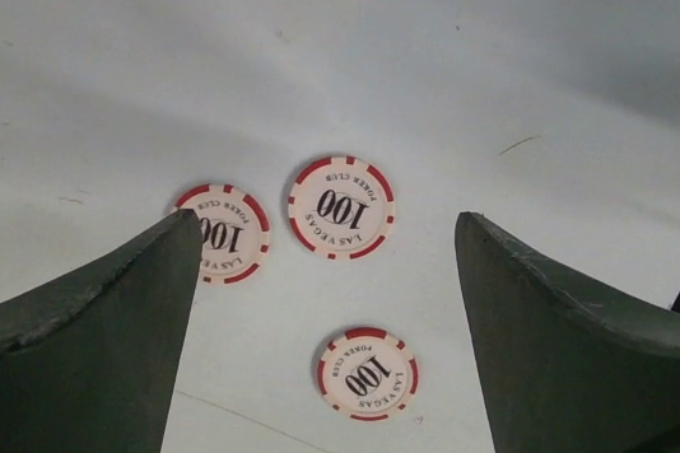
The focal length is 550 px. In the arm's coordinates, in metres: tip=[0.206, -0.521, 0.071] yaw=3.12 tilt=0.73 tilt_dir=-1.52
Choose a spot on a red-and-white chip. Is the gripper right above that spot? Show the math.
Red-and-white chip: at (340, 206)
Going straight down, the gripper lands at: (334, 180)
Offset right in the image ≈ 0.002 m
Offset up in the image ≈ -0.010 m
Image right, in the arm's axes = (cos(yaw), sin(yaw)) = (cos(3.12), sin(3.12)) = (-1.000, 0.022)
Image up, in the arm's axes = (-sin(yaw), cos(yaw)) = (-0.022, -1.000)
Move = offset right × image right + offset up × image up = 0.002 × (-1.000, 0.022) + (-0.010) × (-0.022, -1.000) = (-0.002, 0.010) m
New position = tip + move = (0.206, -0.521) + (-0.002, 0.010) = (0.204, -0.511) m
Length of the move = √((-0.002)² + 0.010²) = 0.010 m
Lined up (within 0.02 m)? 0.010 < 0.02, so yes
